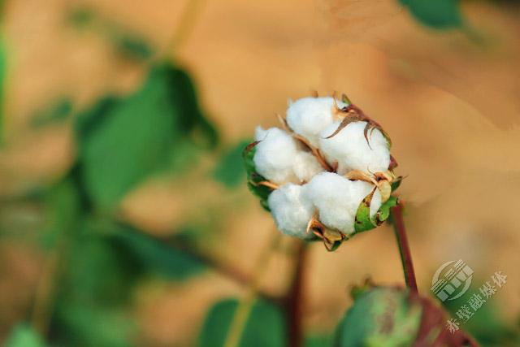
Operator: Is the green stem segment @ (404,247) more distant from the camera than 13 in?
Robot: yes
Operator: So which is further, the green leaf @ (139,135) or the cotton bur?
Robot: the green leaf
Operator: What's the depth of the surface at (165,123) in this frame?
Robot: 25.9 in
